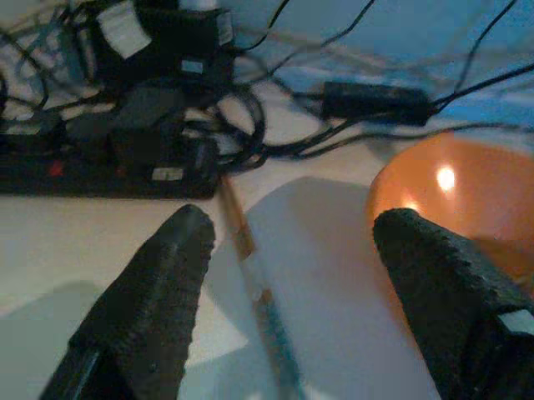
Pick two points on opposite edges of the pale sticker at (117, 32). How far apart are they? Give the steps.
Actual size ≈ 3.9 cm
Endpoints: (106, 39), (138, 22)
Size in the image = √((138 - 106)² + (39 - 22)²) = 36 px
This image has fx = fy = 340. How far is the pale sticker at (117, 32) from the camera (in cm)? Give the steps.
Distance from the camera = focal length × actual size / size in the image = 340 × 3.9 / 36 = 36.8 cm
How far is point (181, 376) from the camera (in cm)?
7.3
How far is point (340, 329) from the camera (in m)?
0.196
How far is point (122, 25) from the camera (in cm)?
34.5
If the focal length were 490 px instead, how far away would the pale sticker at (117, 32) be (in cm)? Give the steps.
Distance from the camera = focal length × actual size / size in the image = 490 × 3.9 / 36 = 53.1 cm
